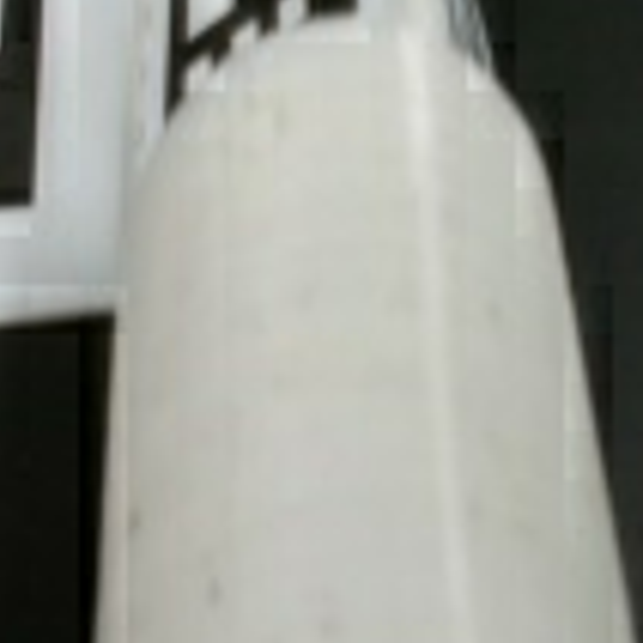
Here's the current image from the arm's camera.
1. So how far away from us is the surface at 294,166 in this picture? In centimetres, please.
Around 7.1cm.
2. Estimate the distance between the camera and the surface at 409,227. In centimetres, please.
6.9cm, roughly.
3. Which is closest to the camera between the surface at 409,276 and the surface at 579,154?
The surface at 409,276 is closer to the camera.
